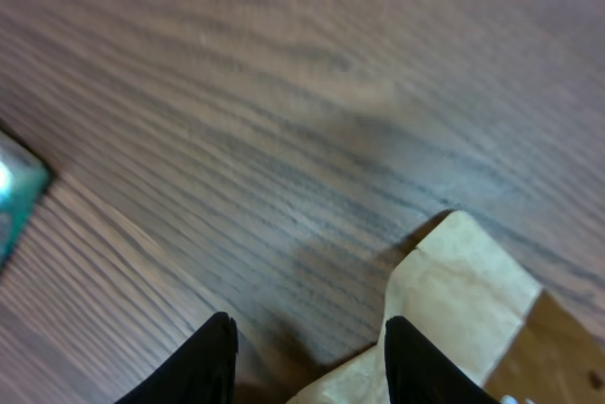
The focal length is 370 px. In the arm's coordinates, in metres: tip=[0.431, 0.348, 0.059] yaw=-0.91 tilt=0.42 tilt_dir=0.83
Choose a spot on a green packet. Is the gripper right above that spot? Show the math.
Green packet: at (5, 173)
Where the gripper would land: (331, 279)
Error right in the picture ≈ -0.131 m
Error up in the picture ≈ 0.043 m
Picture right, in the arm's axes = (cos(yaw), sin(yaw)) = (cos(-0.91), sin(-0.91)) = (0.614, -0.790)
Picture up, in the arm's axes = (-sin(yaw), cos(yaw)) = (0.790, 0.614)
Move = error right × picture right + error up × picture up = -0.131 × (0.614, -0.790) + 0.043 × (0.790, 0.614) = (-0.046, 0.130) m
Goal = tip + move = (0.431, 0.348) + (-0.046, 0.130) = (0.385, 0.478) m
Distance to move = √((-0.046)² + 0.130²) = 0.138 m
Lined up (within 0.02 m)? 0.138 ≥ 0.02, so no
